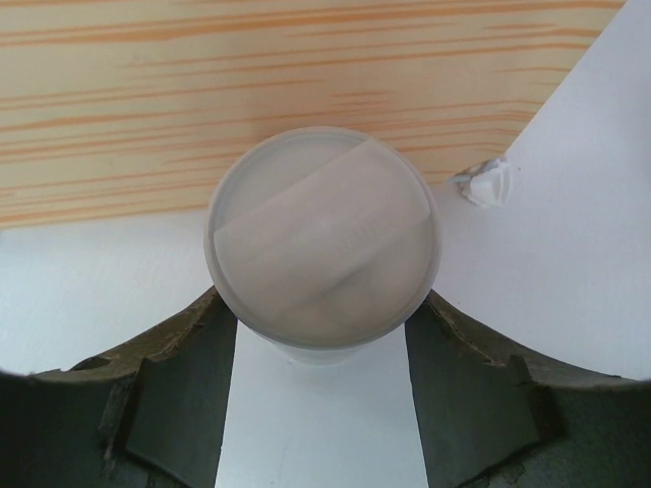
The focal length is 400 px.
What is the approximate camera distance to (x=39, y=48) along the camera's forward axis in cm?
11.5

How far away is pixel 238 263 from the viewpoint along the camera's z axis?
0.348 feet

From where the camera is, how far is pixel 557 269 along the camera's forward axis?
0.235 meters

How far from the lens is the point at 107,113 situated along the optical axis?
0.144 meters

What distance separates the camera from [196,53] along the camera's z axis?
0.123m

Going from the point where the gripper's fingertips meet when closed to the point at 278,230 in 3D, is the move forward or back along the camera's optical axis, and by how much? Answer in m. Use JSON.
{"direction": "back", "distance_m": 0.041}

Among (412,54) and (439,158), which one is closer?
(412,54)

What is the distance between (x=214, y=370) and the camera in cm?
10.7

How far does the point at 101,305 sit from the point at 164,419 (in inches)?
6.72

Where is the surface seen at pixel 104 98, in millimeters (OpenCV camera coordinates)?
(-78, -51, 136)

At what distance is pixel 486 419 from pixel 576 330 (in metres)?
0.185

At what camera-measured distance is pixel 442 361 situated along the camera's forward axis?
0.335 ft

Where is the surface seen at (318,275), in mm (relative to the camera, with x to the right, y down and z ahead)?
(-3, 8, 106)

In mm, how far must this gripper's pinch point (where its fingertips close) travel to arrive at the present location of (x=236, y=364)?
91

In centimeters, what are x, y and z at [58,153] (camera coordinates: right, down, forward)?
(-11.2, -3.8, 16.2)

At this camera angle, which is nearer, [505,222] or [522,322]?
[522,322]

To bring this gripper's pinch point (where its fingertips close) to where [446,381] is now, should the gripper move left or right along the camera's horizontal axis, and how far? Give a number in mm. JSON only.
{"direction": "right", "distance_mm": 31}

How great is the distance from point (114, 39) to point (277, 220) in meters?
0.072

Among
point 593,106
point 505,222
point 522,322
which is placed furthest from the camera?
point 593,106

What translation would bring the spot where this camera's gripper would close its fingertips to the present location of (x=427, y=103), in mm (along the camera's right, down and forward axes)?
(42, -74, 11)

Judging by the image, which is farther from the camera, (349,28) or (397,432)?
(397,432)

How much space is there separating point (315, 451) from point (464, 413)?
135 mm

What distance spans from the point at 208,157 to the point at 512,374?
0.503 ft

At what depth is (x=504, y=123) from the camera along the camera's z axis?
179 mm

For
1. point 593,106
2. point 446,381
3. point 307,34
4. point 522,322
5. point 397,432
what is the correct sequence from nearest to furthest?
point 446,381, point 307,34, point 397,432, point 522,322, point 593,106

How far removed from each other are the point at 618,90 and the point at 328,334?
30.6cm

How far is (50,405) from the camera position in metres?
0.046
